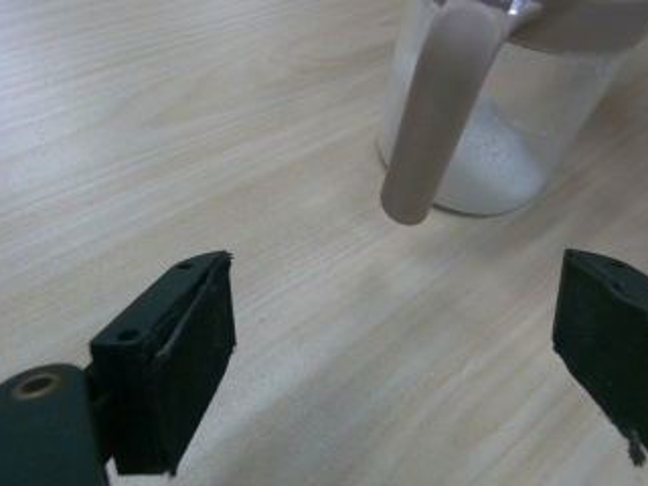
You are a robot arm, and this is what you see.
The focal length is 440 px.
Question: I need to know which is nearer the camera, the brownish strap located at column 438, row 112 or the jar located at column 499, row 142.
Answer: the brownish strap

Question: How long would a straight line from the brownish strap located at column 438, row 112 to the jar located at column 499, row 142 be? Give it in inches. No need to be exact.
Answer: roughly 2 in

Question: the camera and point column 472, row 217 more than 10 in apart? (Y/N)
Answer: N

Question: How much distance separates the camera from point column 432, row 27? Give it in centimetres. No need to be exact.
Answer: roughly 11 cm

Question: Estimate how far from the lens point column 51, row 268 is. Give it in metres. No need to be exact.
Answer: roughly 0.16 m

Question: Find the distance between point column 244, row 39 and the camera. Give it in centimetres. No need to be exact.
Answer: roughly 25 cm

